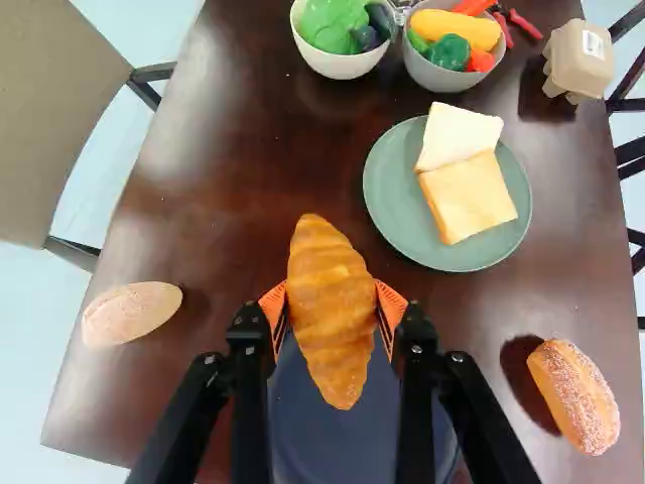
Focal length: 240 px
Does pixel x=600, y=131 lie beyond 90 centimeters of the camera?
no
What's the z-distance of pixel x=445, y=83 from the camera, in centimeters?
roughly 38.1 centimeters
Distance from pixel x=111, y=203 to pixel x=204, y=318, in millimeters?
roughly 1169 millimeters
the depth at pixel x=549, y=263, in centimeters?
roughly 35.9 centimeters
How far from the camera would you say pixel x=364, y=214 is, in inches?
roughly 14.4 inches
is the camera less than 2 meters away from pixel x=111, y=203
yes
